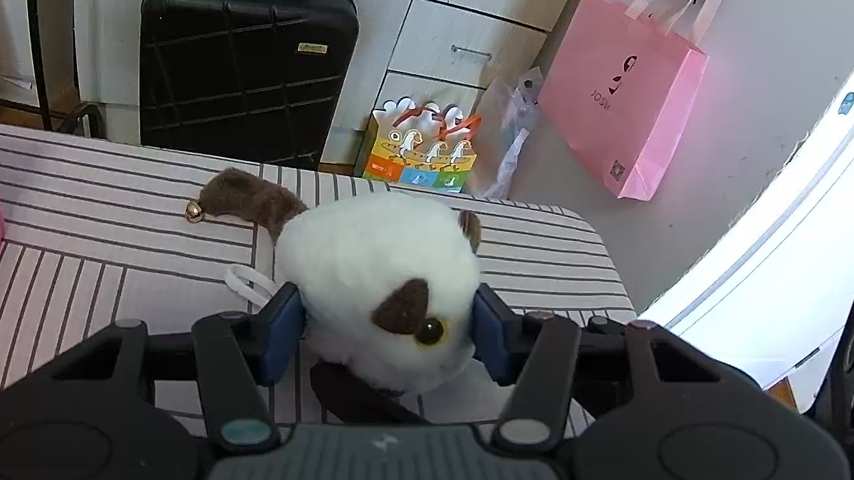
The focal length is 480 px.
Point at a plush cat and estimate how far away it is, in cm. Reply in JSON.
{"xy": [379, 294], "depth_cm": 13.6}
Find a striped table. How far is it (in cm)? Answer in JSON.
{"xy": [112, 230], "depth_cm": 18.9}
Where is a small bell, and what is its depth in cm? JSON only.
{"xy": [194, 211], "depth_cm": 20.9}
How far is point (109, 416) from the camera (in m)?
0.06
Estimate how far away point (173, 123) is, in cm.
76.1
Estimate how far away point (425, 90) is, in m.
1.11
